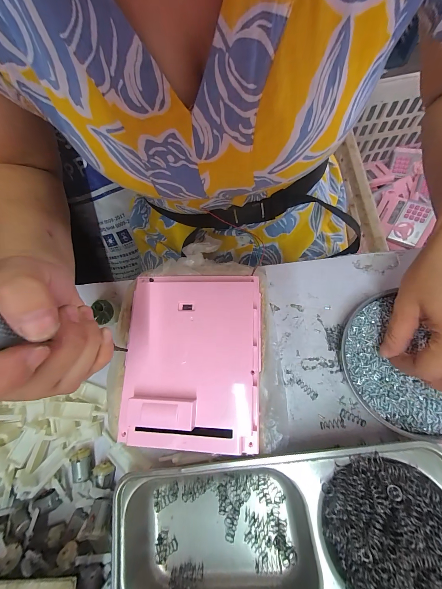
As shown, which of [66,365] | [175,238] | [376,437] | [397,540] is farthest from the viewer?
[175,238]

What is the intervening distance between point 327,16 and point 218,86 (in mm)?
67

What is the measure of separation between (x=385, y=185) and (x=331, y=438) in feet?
2.98

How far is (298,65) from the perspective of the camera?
0.15 meters

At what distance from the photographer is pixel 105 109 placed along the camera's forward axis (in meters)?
0.17

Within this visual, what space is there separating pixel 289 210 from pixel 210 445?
0.29 meters

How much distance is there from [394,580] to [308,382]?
14.0 centimetres

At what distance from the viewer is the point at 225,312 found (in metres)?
0.24

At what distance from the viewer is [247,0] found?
13.0 centimetres

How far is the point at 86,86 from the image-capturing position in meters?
0.16

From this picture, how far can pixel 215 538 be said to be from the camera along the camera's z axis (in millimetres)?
231

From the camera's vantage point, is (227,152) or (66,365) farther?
(227,152)

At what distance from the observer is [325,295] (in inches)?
11.16

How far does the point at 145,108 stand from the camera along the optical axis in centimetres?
17.1

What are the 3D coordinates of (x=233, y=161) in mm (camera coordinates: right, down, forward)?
(10, -106, 200)

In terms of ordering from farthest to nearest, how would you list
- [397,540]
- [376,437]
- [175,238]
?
[175,238] > [376,437] > [397,540]

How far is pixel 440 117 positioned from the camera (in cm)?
25.4

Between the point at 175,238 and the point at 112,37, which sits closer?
the point at 112,37

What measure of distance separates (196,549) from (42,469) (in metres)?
0.17

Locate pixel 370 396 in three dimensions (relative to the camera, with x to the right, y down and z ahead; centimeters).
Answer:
(14.1, 9.6, 23.7)

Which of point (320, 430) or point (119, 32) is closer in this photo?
point (119, 32)

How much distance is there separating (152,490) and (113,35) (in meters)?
0.36

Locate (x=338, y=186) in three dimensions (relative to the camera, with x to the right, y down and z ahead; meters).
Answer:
(0.185, -0.169, 0.394)
